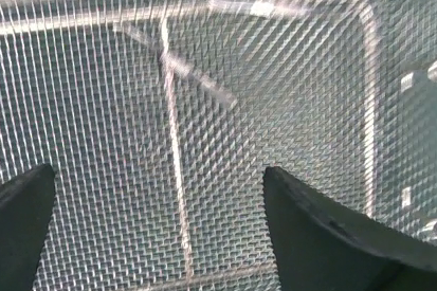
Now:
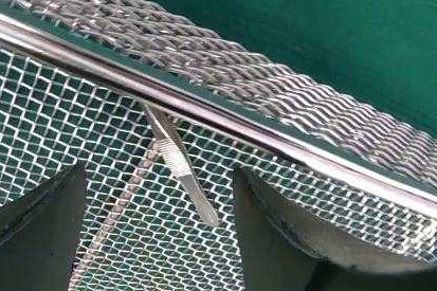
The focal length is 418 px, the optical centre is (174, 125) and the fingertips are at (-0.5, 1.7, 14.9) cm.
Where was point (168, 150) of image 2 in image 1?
[170, 60]
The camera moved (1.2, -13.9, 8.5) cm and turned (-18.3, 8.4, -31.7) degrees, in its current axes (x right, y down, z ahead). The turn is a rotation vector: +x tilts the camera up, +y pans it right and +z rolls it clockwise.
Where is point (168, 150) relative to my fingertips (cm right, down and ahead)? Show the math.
Same point in image 1: (170, 60)
Lens distortion: small
Without the rotation = (170, 60) rotated by (18.3, -8.4, 31.7) degrees = (185, -92)
Shift in y = -92 - 150 = -242 px
Pixels from centre = -92 - 125 = -217 px
Depth = (focal length * move down - pixels from centre * move ahead) / shift = (418 * (-13.9) - (-217) * 8.5) / (-242) = (-5810.2 - (-1844.5)) / (-242) = -3965.7 / (-242) = 16.4 cm
Right of the camera = (x - centre x) * depth / focal length = (168 - 174) * 16.4 / 418 = -0.2 cm
Down from the camera = (y - centre y) * depth / focal length = (150 - 125) * 16.4 / 418 = 1.0 cm
From the fingertips = (right, down, depth) - fingertips = (-0.2, 1.0, 16.4) - (-0.5, 1.7, 14.9) = (0.3, -0.7, 1.5) cm
Would closing now pinch that exact spot? maybe
